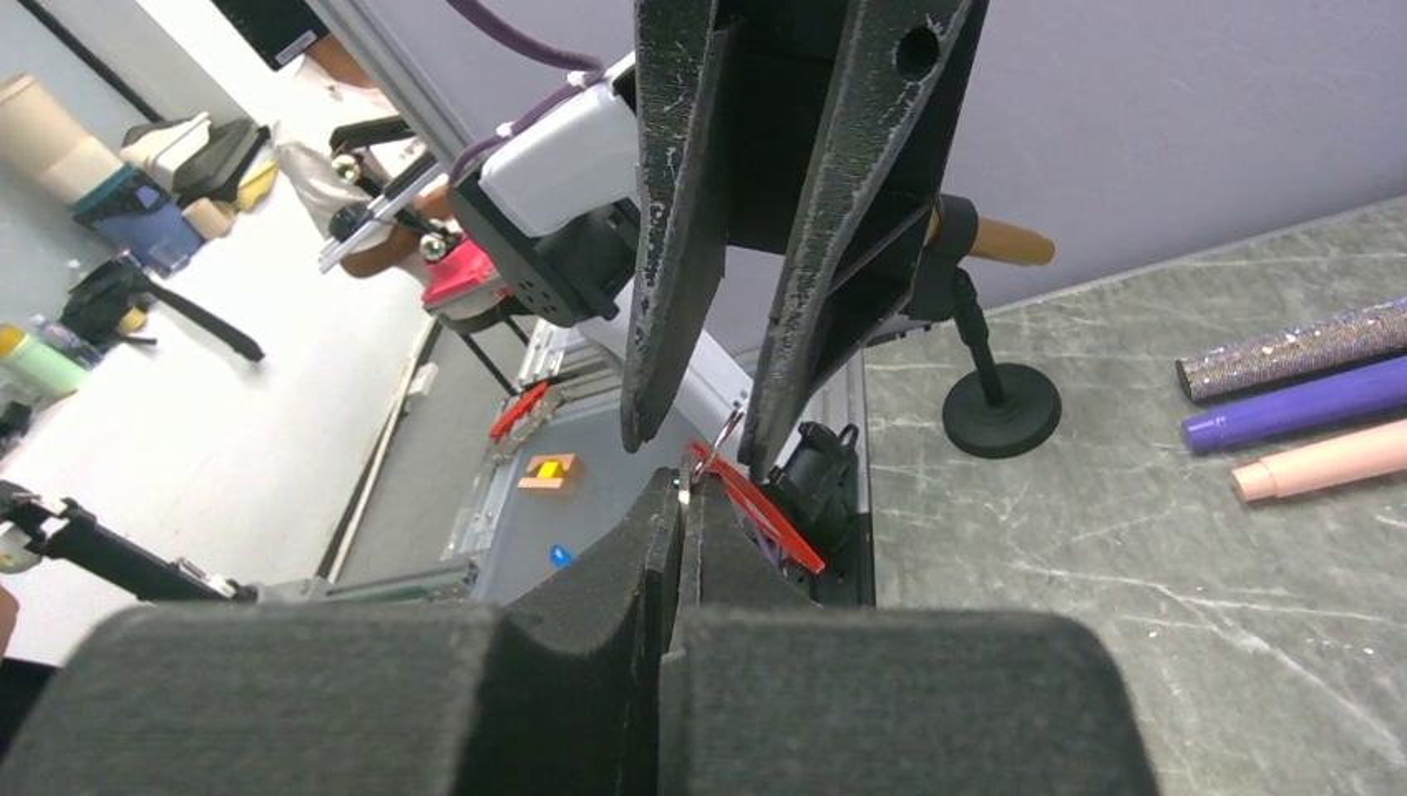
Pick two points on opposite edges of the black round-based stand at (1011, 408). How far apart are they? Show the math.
True span: about 10.6 cm
Opposite edges: (946, 429), (1057, 394)
Apparent span = sqrt((1057 - 946)^2 + (429 - 394)^2) = 116 px
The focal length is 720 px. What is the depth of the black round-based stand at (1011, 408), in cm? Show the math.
Depth = focal length * true span / apparent span = 720 * 10.6 / 116 = 65.8 cm
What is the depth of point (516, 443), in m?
1.05
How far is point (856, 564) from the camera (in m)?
0.67
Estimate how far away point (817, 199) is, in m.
0.13
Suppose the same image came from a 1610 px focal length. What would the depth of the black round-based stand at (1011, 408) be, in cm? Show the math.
Depth = focal length * true span / apparent span = 1610 * 10.6 / 116 = 147.1 cm
